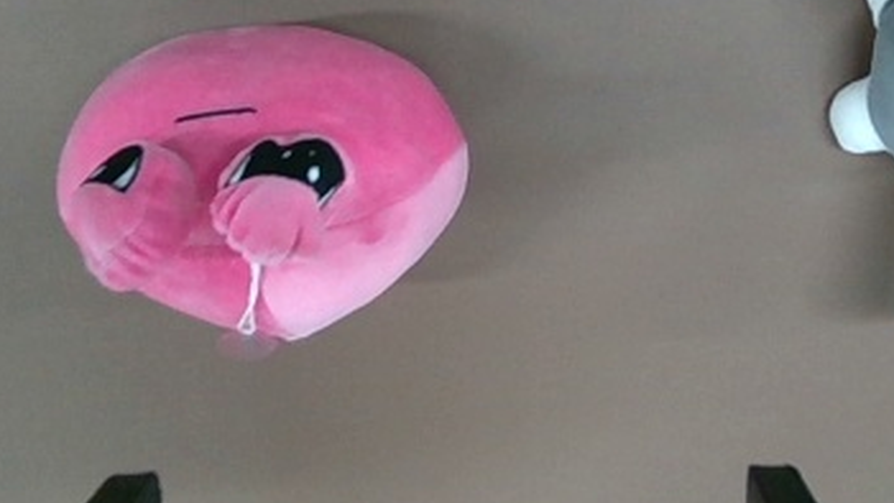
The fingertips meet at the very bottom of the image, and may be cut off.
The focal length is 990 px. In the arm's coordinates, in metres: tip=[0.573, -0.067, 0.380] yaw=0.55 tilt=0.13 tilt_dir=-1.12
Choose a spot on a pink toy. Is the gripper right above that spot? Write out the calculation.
Pink toy: at (256, 174)
Spot straight below the gripper: (503, 62)
Error right in the image: about -0.087 m
Error up in the image: about -0.009 m
Image right, in the arm's axes = (cos(yaw), sin(yaw)) = (cos(0.55), sin(0.55)) = (0.853, 0.523)
Image up, in the arm's axes = (-sin(yaw), cos(yaw)) = (-0.523, 0.853)
Move = error right * image right + error up * image up = -0.087 * (0.853, 0.523) + (-0.009) * (-0.523, 0.853) = (-0.070, -0.053) m
Goal = tip + move = (0.573, -0.067) + (-0.070, -0.053) = (0.503, -0.120) m
Length of the move = sqrt((-0.070)^2 + (-0.053)^2) = 0.088 m
Lined up (within 0.02 m)? 0.088 >= 0.02, so no
